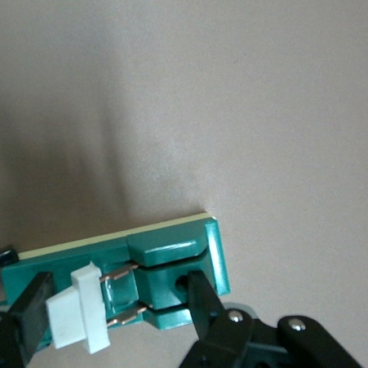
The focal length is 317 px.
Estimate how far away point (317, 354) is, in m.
0.09
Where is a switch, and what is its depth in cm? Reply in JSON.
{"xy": [178, 249], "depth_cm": 15.1}
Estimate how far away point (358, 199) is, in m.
0.21
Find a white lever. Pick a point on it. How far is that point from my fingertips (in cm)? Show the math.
Where the fingertips would meet: at (122, 288), depth ≈ 16.4 cm
White lever: at (77, 310), depth ≈ 14.4 cm
Ahead = object depth − fingertip depth = 14.4 − 16.4 = -2.0 cm
Right of the fingertips ≈ -2.0 cm
Down from the fingertips ≈ 0.3 cm
Distance = √(ahead² + right² + down²) = √((-2.0)² + (-2.0)² + 0.3²) = 2.8 cm
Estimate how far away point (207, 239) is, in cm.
16.5
